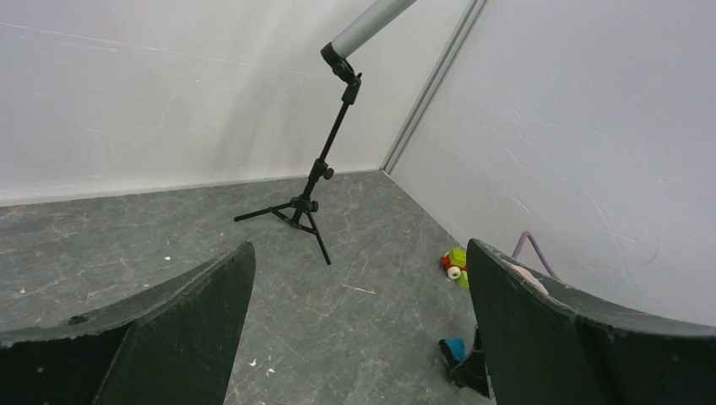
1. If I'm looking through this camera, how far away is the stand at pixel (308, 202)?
660mm
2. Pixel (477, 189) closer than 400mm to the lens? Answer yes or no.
no
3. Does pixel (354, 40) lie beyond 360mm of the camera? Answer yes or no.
yes
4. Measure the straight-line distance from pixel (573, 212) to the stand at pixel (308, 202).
553mm
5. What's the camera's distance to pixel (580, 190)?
753mm
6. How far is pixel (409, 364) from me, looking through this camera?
566mm
